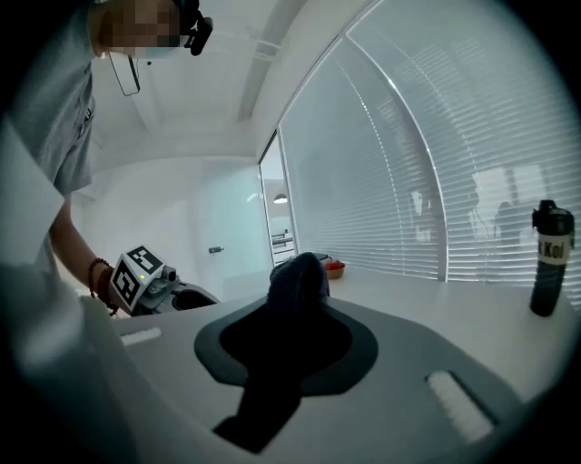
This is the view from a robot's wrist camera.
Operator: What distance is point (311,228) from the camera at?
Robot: approx. 110 cm
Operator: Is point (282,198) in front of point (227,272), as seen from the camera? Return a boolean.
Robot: false
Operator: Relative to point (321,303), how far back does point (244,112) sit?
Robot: approx. 192 cm
